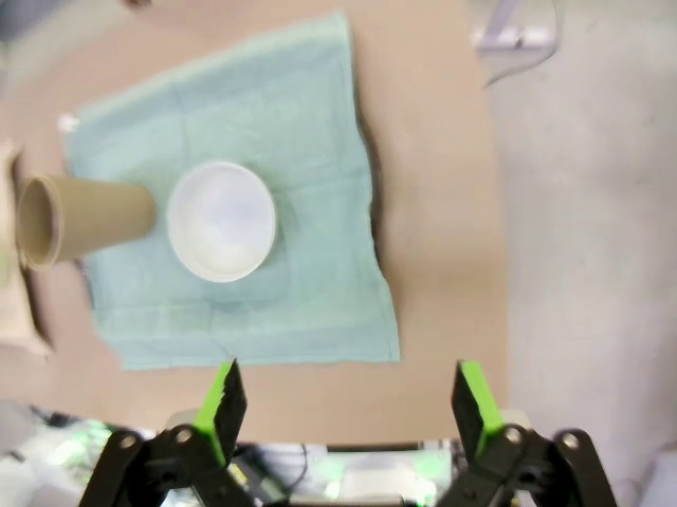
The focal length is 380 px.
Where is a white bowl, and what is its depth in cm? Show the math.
Location: (222, 221)
Opposite edges: (221, 162), (221, 281)
Size in pixels = 281 - 162 = 119 px
Physical size ≈ 12.0 cm
Depth = focal length × physical size / size in pixels = 380 × 12.0 / 119 = 38.3 cm
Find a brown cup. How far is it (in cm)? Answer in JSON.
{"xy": [71, 217], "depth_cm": 27.2}
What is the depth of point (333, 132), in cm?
36.8
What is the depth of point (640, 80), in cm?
101.1
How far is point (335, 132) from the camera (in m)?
0.367
